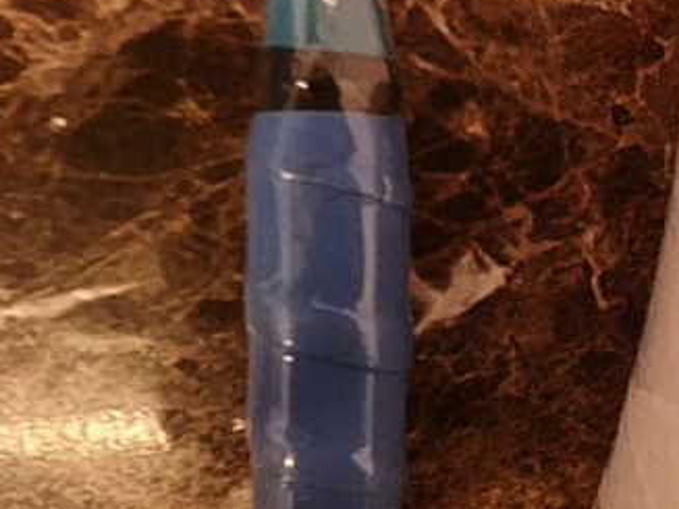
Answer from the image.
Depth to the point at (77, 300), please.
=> Roughly 12.7 centimeters.
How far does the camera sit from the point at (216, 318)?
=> Roughly 12.8 centimeters.
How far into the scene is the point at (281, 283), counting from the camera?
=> Roughly 10.5 centimeters.
